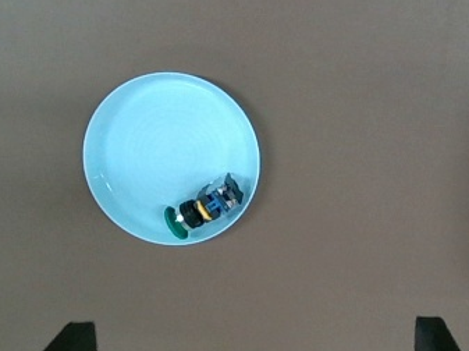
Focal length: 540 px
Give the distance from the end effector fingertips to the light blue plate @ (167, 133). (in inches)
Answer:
16.9
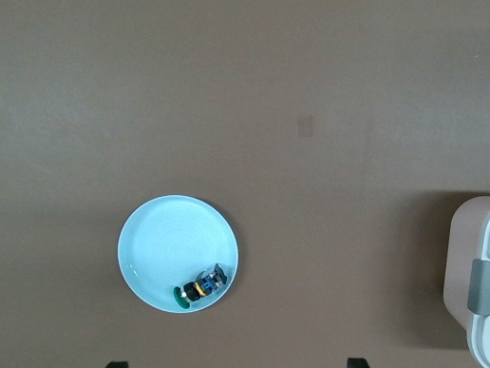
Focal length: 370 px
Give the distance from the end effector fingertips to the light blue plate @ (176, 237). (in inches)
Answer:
16.9
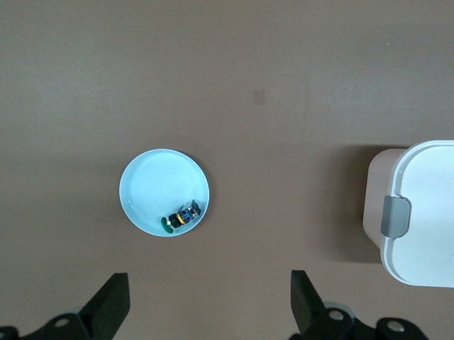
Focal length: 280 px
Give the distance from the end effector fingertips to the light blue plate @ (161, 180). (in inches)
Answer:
17.0
